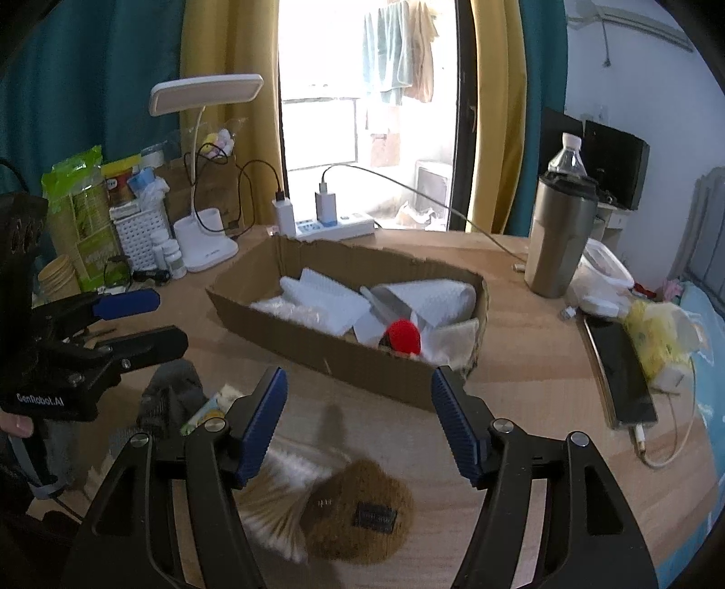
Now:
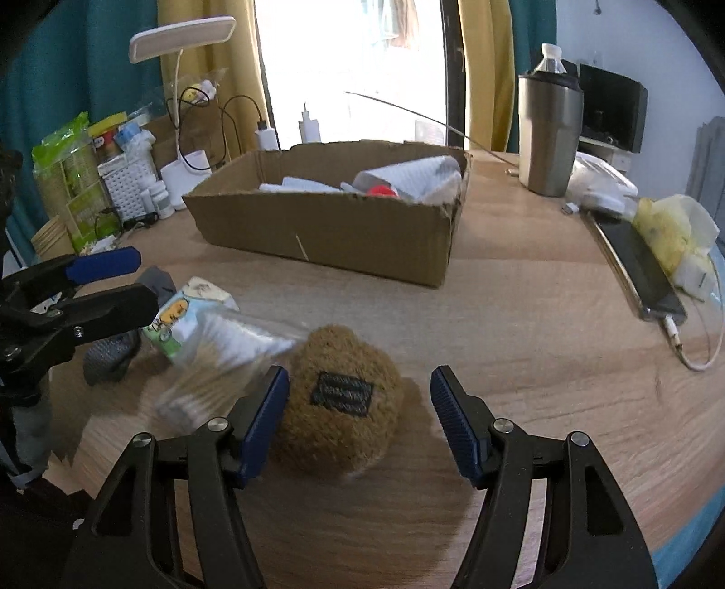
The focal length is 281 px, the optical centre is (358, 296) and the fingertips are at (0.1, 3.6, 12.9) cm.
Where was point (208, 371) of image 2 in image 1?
[261, 493]
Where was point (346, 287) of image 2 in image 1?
[367, 408]
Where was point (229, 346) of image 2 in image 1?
[279, 476]
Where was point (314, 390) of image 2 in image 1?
[354, 515]
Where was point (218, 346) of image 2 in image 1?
[269, 473]
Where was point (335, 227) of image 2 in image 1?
[364, 365]
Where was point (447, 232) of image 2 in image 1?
[461, 383]
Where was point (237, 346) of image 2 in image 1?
[287, 477]
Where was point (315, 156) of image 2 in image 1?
[336, 256]
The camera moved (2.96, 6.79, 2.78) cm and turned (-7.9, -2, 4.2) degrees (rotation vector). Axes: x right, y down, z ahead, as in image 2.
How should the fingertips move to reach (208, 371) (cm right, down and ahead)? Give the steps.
In image 1: (261, 493)
Lens distortion: significant, but it mostly cancels in the depth
With the camera's turn undone = (261, 493) rotated by (7.9, 2, -4.2) degrees = (291, 444)
Disparity in x = 291 - 208 = 83 px
Pixels from centre = 291 - 358 = -67 px
Depth = (focal length * move right - pixels from centre * move ahead) / disparity = (281 * 2.96 - (-67) * 2.78) / 83 = (831.76 - (-186.26)) / 83 = 1018.02 / 83 = 12.3 cm
Right of the camera ~ -7.5 cm
Down from the camera ~ 3.8 cm
Offset = (right, down, depth) - fingertips = (-7.5, 3.8, 12.3) - (0.1, 3.6, 12.9) = (-7.6, 0.2, -0.6) cm
Would the fingertips close on that exact spot? no
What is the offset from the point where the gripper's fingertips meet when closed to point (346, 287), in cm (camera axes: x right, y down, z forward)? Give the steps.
In image 1: (367, 408)
Lens distortion: too large to triangulate
Depth ~ 20.5 cm
Right of the camera = (x - centre x) * depth / focal length = (346 - 358) * 20.5 / 281 = -0.9 cm
Down from the camera = (y - centre y) * depth / focal length = (287 - 296) * 20.5 / 281 = -0.7 cm
Offset = (right, down, depth) - fingertips = (-0.9, -0.7, 20.5) - (0.1, 3.6, 12.9) = (-1.0, -4.3, 7.6) cm
Would the fingertips close on that exact spot? no
